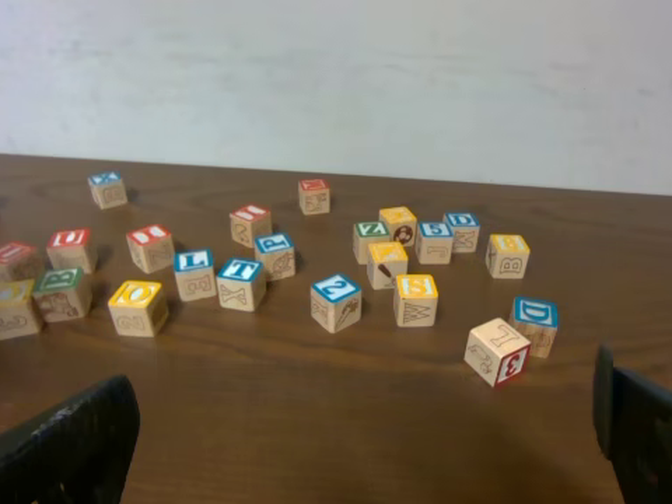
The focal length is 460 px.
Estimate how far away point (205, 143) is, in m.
0.61
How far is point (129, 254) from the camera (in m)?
0.44
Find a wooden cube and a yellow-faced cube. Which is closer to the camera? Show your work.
Wooden cube: at (496, 356), depth ≈ 30.0 cm
Yellow-faced cube: at (508, 251), depth ≈ 40.5 cm
Depths: 30.0 < 40.5
Closer to the camera: wooden cube
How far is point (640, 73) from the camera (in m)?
0.53
